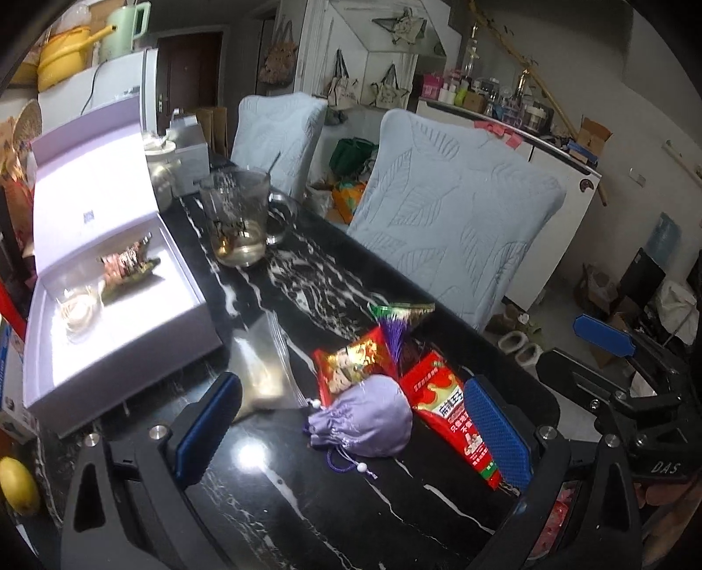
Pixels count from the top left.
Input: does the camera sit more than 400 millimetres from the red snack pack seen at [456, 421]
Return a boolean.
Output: false
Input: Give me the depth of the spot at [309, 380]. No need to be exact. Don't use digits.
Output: two hundred twenty-eight millimetres
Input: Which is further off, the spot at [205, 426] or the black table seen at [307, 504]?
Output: the black table seen at [307, 504]
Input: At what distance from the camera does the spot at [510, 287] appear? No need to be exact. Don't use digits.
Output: one thousand four hundred sixty-one millimetres
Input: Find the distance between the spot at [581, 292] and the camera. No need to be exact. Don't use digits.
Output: one thousand seven hundred twenty-nine millimetres
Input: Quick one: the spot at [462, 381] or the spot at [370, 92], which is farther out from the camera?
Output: the spot at [370, 92]
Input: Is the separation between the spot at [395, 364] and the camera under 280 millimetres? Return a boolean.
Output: true
